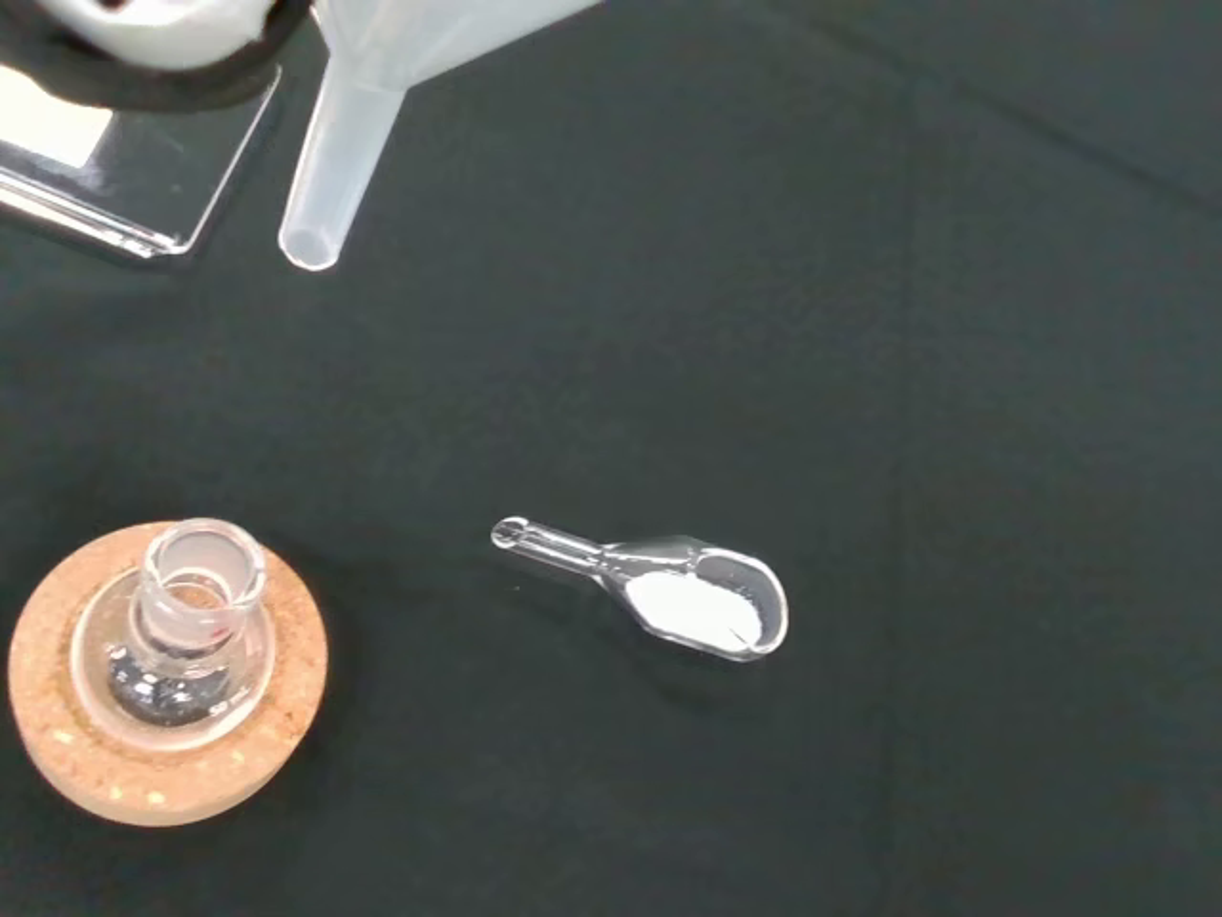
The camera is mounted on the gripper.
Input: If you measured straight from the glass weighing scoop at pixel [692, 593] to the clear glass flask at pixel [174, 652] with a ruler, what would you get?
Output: 0.177 m.
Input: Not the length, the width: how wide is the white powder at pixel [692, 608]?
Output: 0.021 m.
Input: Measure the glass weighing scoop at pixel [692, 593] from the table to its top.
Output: 0.025 m.
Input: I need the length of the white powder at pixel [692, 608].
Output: 0.050 m.
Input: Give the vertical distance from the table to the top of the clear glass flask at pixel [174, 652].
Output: 0.091 m.
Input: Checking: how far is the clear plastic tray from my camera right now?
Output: 0.400 m.
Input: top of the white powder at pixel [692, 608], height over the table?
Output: 0.016 m.
